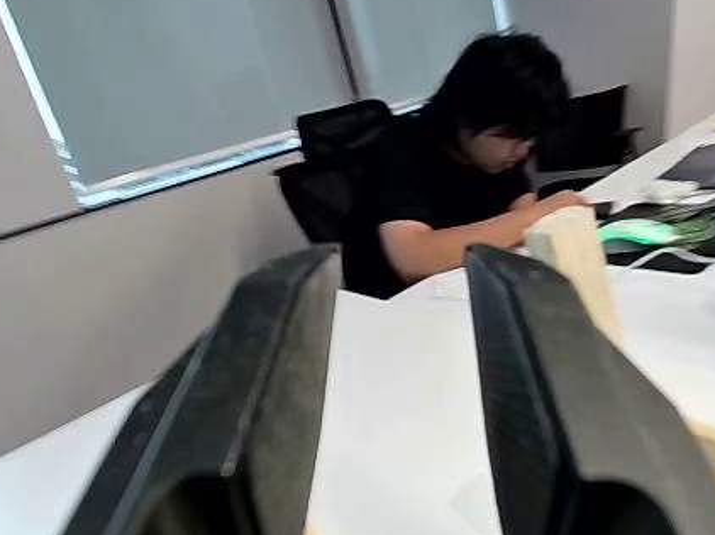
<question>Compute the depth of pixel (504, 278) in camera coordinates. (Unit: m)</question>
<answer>It's about 0.074 m away.</answer>
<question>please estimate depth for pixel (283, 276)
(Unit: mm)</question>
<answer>About 76 mm.</answer>
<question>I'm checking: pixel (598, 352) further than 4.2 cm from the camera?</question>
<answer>Yes</answer>
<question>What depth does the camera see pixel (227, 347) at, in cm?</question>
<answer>Pixel (227, 347) sits about 6.5 cm away.</answer>
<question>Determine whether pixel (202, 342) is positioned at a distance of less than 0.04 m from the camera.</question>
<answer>No</answer>
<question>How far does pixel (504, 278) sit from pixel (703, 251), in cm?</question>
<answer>Approximately 59.7 cm.</answer>
